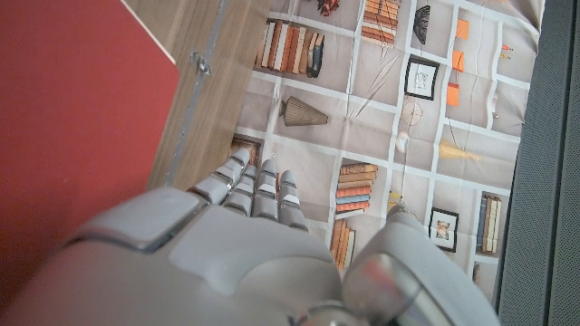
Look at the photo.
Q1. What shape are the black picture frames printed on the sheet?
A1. Rectangular

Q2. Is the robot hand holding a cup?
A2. No

Q3. Are the camera and the spot @ (73, 128) less than 0.03m apart?
A3. No.

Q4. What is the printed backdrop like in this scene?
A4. It is a wrinkled sheet printed with white shelves holding books, frames and ornaments.

